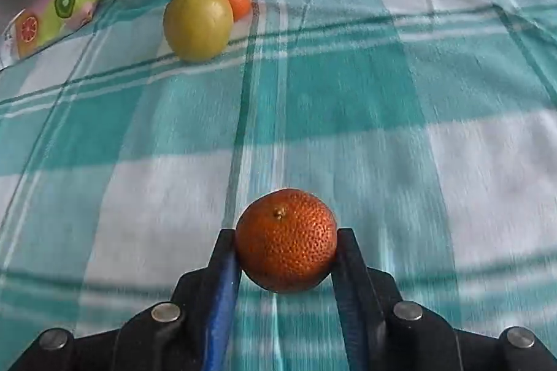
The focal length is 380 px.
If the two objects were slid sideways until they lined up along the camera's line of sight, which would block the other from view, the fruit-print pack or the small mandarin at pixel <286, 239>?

the small mandarin

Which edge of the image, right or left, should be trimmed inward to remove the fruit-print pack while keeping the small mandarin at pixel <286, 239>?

left

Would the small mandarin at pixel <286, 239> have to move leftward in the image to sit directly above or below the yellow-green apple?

yes

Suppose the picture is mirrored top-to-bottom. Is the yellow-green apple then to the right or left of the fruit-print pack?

right

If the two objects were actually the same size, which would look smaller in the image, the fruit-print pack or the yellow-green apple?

the fruit-print pack

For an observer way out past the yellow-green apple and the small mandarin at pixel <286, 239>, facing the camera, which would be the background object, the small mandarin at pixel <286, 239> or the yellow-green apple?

the small mandarin

